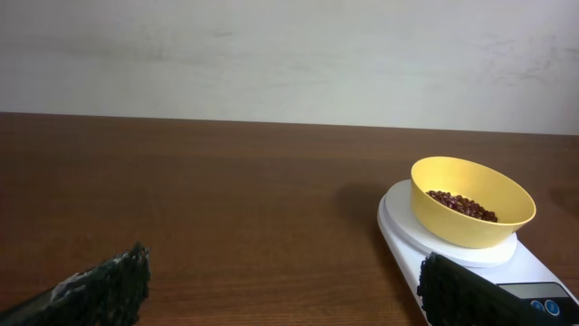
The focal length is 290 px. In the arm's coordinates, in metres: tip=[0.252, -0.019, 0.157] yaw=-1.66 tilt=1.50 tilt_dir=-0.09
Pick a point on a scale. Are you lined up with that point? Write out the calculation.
Scale: pixel (505, 263)
Going straight down, the gripper lands: below the image
Error right in the image ≈ 0.234 m
Error up in the image ≈ 0.144 m
Image right, in the arm's axes = (cos(yaw), sin(yaw)) = (cos(-1.66), sin(-1.66)) = (-0.089, -0.996)
Image up, in the arm's axes = (-sin(yaw), cos(yaw)) = (0.996, -0.089)
Move = error right × image right + error up × image up = 0.234 × (-0.089, -0.996) + 0.144 × (0.996, -0.089) = (0.123, -0.246) m
New position = tip + move = (0.252, -0.019) + (0.123, -0.246) = (0.375, -0.265) m
Length of the move = √(0.123² + (-0.246)²) = 0.275 m
Lined up (within 0.02 m)? 0.275 ≥ 0.02, so no
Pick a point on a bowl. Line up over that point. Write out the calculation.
Bowl: pixel (449, 175)
Going straight down, the gripper lands: below the image
Error right in the image ≈ 0.205 m
Error up in the image ≈ 0.242 m
Image right, in the arm's axes = (cos(yaw), sin(yaw)) = (cos(-1.66), sin(-1.66)) = (-0.089, -0.996)
Image up, in the arm's axes = (-sin(yaw), cos(yaw)) = (0.996, -0.089)
Move = error right × image right + error up × image up = 0.205 × (-0.089, -0.996) + 0.242 × (0.996, -0.089) = (0.223, -0.226) m
New position = tip + move = (0.252, -0.019) + (0.223, -0.226) = (0.475, -0.245) m
Length of the move = √(0.223² + (-0.226)²) = 0.317 m
Lined up before the move (within 0.02 m)? 0.317 ≥ 0.02, so no
